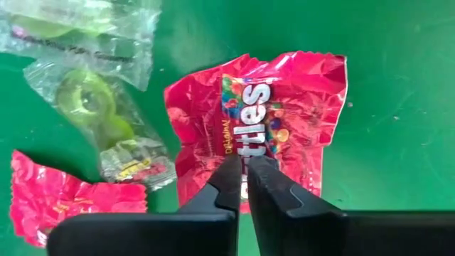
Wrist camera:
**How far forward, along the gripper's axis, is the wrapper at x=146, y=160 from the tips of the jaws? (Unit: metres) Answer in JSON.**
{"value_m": 0.012}

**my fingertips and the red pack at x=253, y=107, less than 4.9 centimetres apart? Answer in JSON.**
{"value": true}

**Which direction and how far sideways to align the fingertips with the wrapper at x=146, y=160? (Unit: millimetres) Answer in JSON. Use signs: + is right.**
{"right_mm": -52}

